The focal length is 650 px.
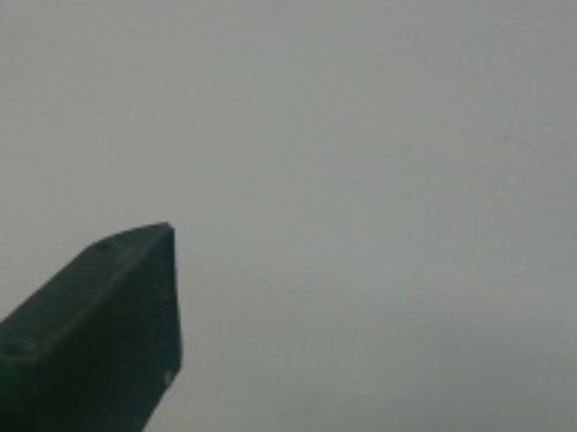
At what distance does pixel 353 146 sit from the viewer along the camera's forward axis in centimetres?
24.0

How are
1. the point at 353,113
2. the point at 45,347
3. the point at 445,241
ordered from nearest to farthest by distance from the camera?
the point at 45,347 < the point at 445,241 < the point at 353,113

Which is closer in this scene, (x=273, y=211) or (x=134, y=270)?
(x=134, y=270)

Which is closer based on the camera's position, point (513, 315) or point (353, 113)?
point (513, 315)

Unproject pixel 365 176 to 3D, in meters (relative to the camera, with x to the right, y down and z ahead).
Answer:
(0.028, -0.014, 0.230)

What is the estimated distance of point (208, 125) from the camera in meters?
0.26

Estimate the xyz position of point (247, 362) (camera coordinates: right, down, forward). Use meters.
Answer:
(-0.011, 0.043, 0.191)

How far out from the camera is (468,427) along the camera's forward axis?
171 mm

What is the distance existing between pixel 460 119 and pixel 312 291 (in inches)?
3.66

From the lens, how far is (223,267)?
21.3 centimetres

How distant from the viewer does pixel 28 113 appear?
0.27m

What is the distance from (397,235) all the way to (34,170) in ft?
0.45

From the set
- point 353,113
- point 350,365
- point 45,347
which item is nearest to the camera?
point 45,347

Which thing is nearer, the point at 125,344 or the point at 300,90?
the point at 125,344

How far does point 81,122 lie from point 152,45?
0.05 metres

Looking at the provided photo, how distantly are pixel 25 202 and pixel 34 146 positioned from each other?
0.03m

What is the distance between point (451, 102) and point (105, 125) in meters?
0.14

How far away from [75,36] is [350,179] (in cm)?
15.0

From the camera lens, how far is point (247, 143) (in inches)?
9.73

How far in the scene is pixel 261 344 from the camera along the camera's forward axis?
7.64 inches

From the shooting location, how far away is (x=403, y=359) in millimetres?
186

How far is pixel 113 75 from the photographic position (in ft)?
0.92

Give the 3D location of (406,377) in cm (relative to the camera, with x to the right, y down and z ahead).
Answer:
(3.4, 4.6, 18.2)
